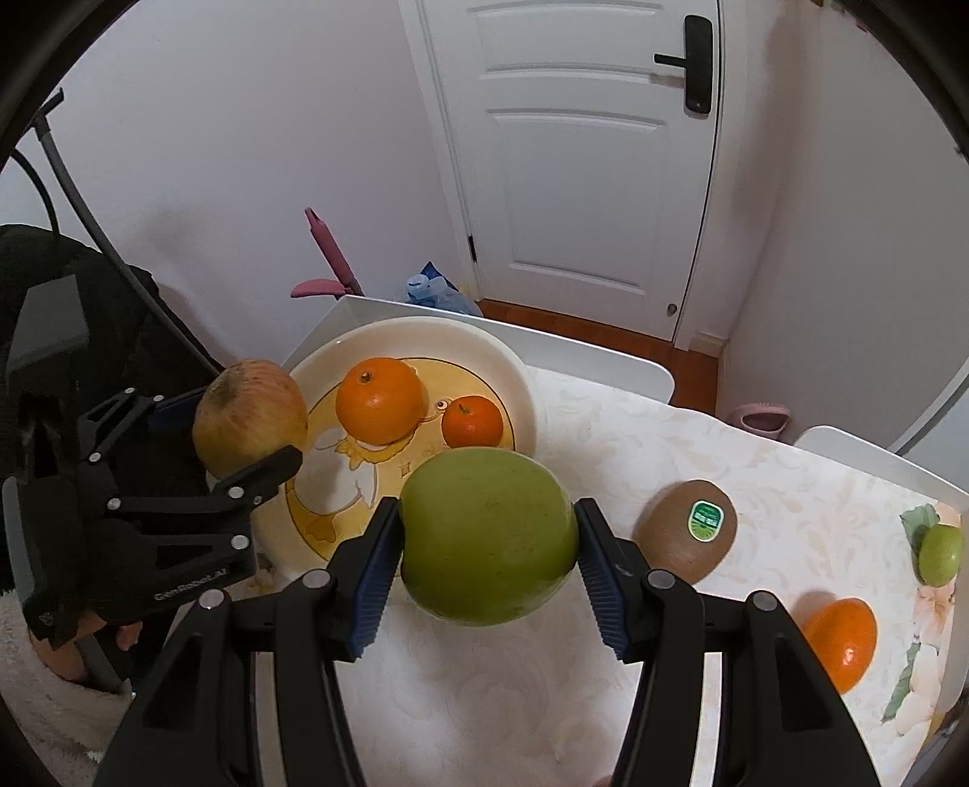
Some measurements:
Would a student be correct in claiming the camera is closer to the green apple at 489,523 than to the small orange at 381,405?
Yes
Suppose a person claims the green apple is farther from the lens than the small orange at 381,405. Is that person right or wrong?
Wrong
